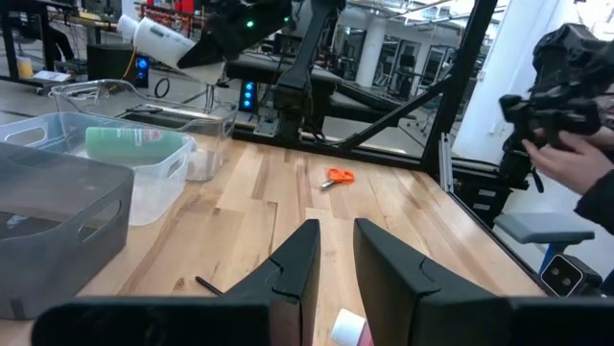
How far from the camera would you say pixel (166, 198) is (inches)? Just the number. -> 15.7
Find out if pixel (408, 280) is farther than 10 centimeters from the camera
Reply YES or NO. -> NO
